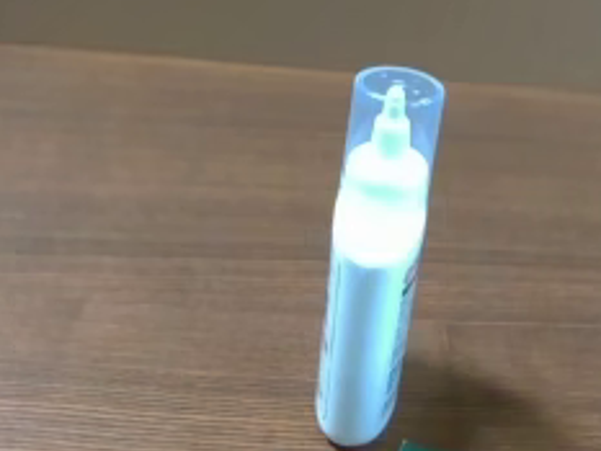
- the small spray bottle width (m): 0.028
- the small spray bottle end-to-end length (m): 0.141
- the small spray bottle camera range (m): 0.271
